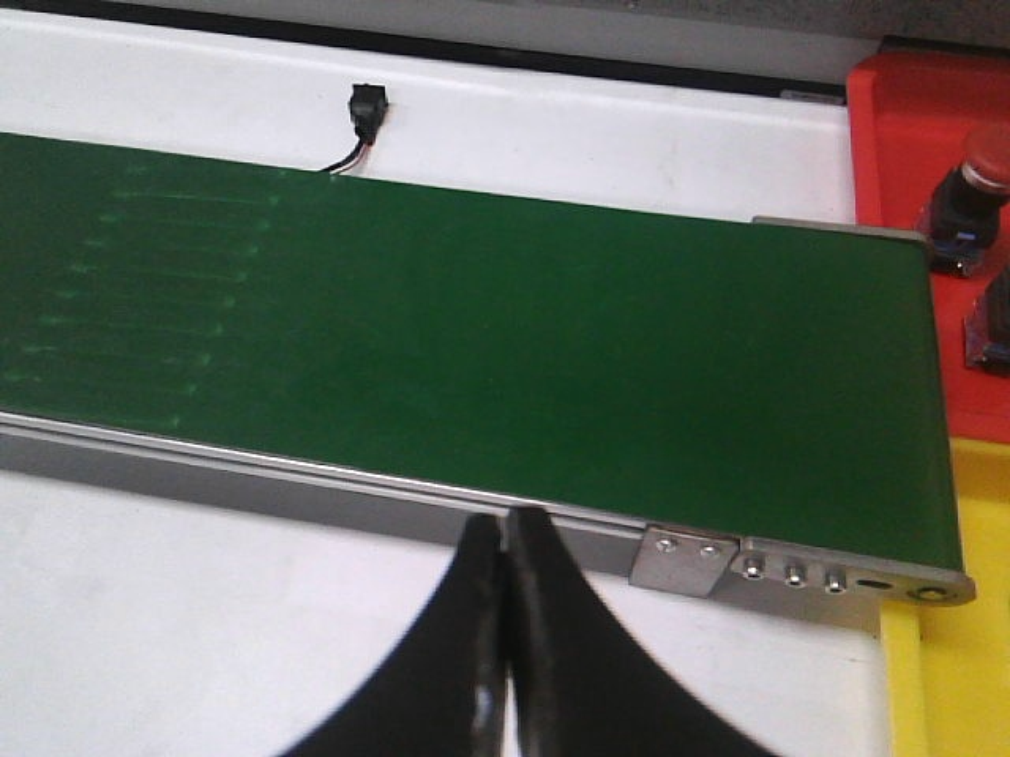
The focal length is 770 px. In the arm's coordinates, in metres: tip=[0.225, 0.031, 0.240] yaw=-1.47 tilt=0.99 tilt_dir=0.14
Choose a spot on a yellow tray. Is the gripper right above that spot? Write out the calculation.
Yellow tray: at (949, 653)
Where the gripper would land: below the image
Offset right in the image ≈ 0.164 m
Offset up in the image ≈ 0.043 m
Image right, in the arm's axes = (cos(yaw), sin(yaw)) = (cos(-1.47), sin(-1.47)) = (0.101, -0.995)
Image up, in the arm's axes = (-sin(yaw), cos(yaw)) = (0.995, 0.101)
Move = offset right · image right + offset up · image up = 0.164 · (0.101, -0.995) + 0.043 · (0.995, 0.101) = (0.059, -0.159) m
New position = tip + move = (0.225, 0.031) + (0.059, -0.159) = (0.284, -0.128) m
Length of the move = √(0.059² + (-0.159)²) = 0.170 m
Lined up (within 0.02 m)? 0.170 ≥ 0.02, so no
